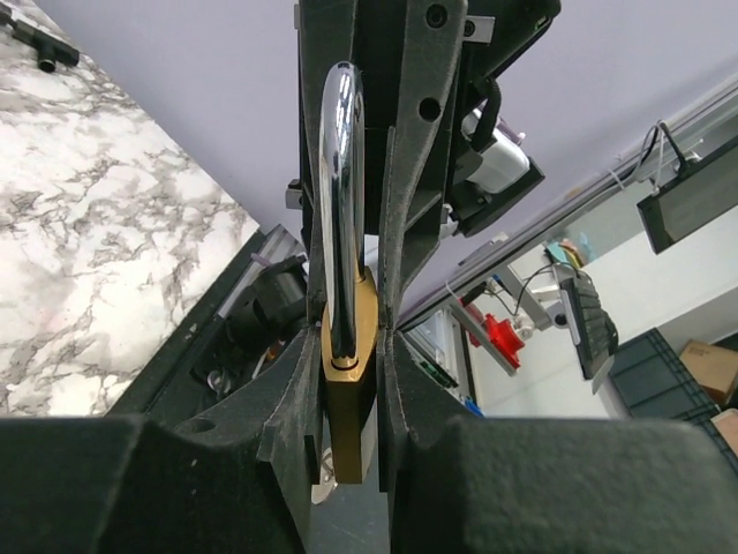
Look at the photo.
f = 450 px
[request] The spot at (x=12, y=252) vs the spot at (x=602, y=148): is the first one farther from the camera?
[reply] No.
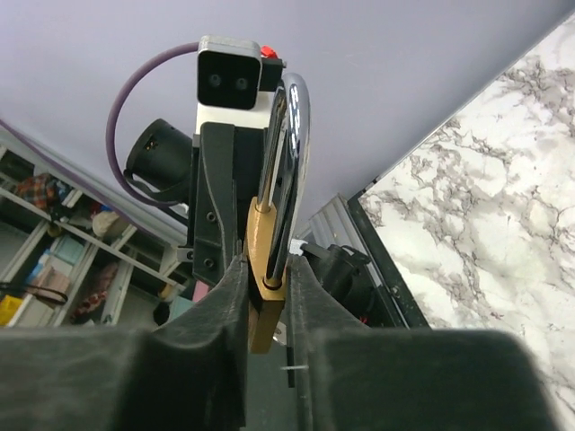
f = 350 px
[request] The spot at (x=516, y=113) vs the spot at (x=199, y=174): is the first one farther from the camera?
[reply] Yes.
